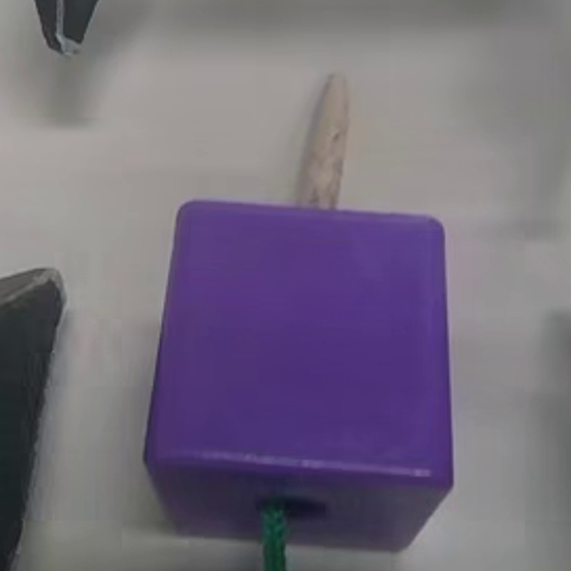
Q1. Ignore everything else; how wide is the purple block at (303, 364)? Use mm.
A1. 28 millimetres

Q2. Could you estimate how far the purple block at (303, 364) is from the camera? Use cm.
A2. 8.0 centimetres

